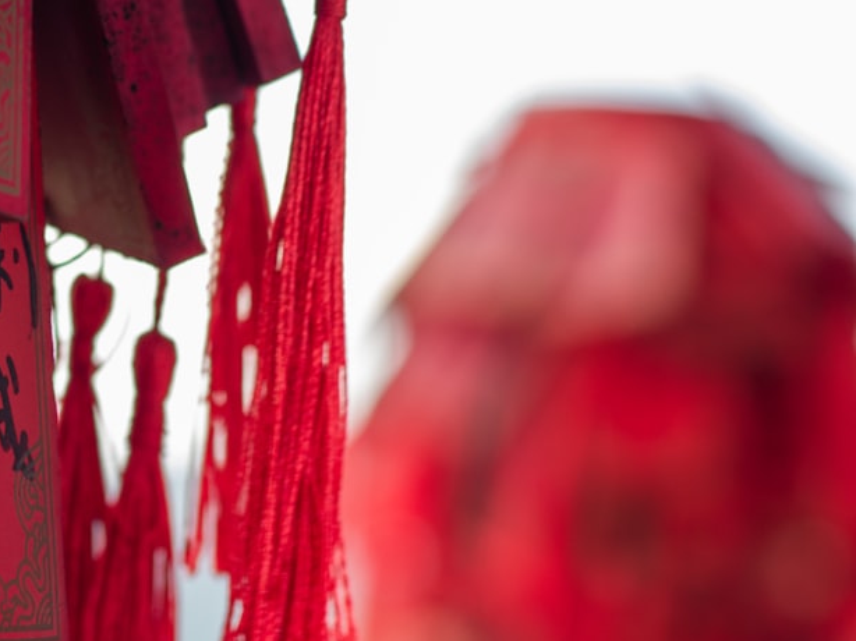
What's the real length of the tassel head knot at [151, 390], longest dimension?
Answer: 23 millimetres
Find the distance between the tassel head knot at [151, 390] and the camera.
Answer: 435 millimetres
